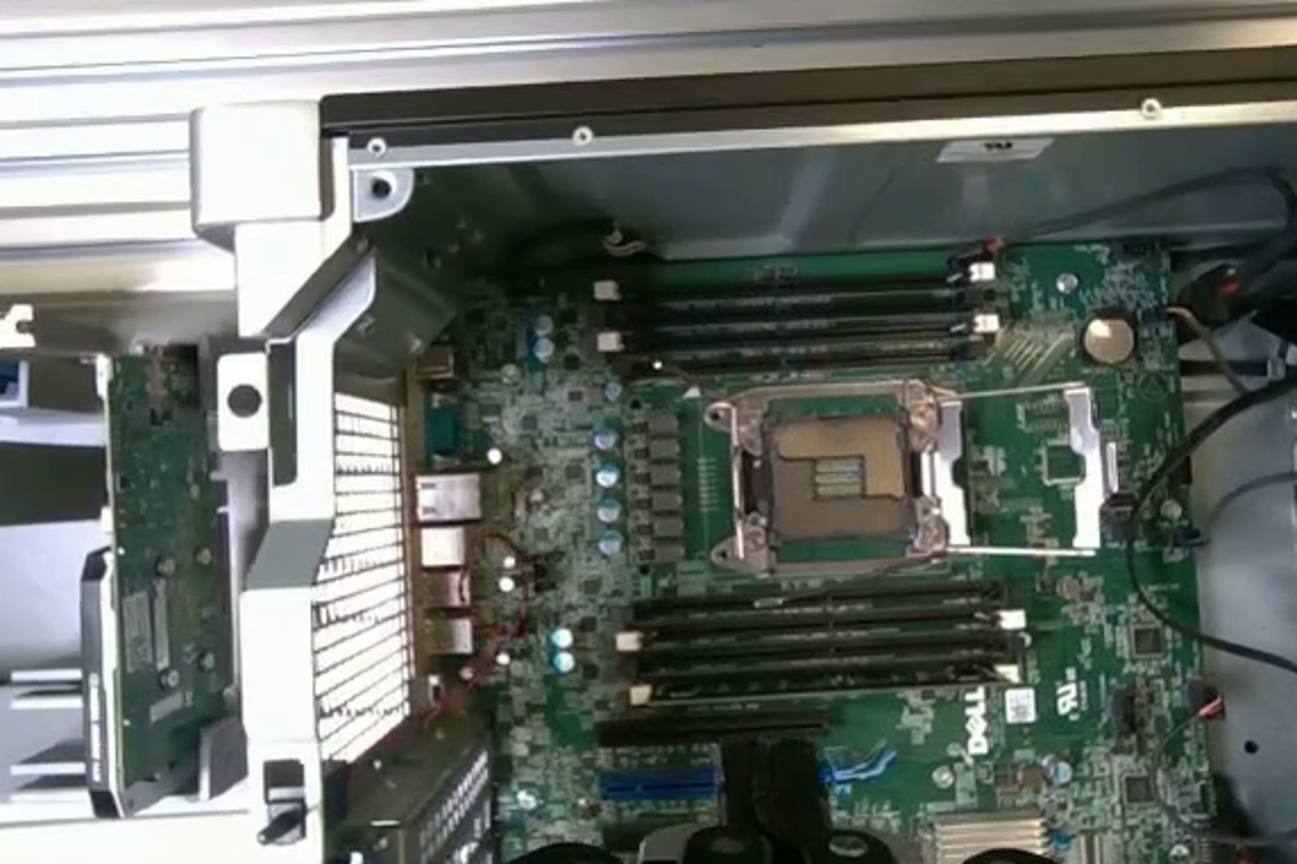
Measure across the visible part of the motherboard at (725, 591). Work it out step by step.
True span ~ 27.9 cm
Edge pixels: (416, 599), (1127, 582)
Span in pixels = sqrt((1127 - 416)**2 + (599 - 582)**2) = 711 px
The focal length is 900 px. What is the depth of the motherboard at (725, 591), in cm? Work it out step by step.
Depth = focal length * true span / span in pixels = 900 * 27.9 / 711 = 35.3 cm
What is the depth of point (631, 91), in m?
0.214
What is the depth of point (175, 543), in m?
0.326
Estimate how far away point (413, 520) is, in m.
0.326
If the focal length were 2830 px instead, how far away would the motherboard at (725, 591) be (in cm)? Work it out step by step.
Depth = focal length * true span / span in pixels = 2830 * 27.9 / 711 = 111.1 cm
